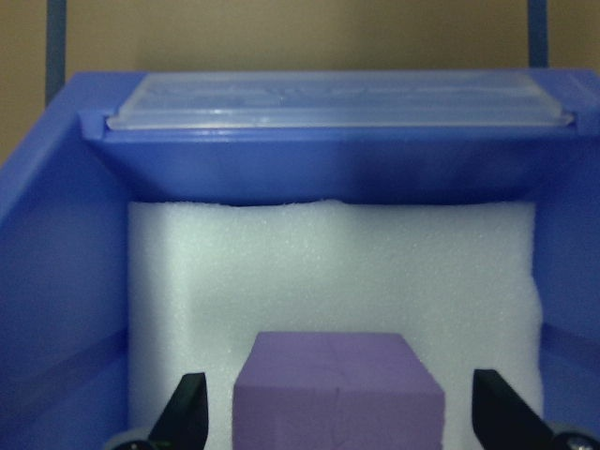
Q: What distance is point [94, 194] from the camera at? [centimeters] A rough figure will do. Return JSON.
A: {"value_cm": 16}
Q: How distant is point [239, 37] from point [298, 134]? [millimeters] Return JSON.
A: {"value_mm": 95}
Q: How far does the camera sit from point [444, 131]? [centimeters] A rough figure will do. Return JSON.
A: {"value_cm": 15}
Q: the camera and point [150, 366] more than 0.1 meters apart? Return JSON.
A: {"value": true}
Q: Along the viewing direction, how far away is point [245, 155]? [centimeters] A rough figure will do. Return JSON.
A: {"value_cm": 16}
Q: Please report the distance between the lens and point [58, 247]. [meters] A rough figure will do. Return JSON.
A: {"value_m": 0.14}
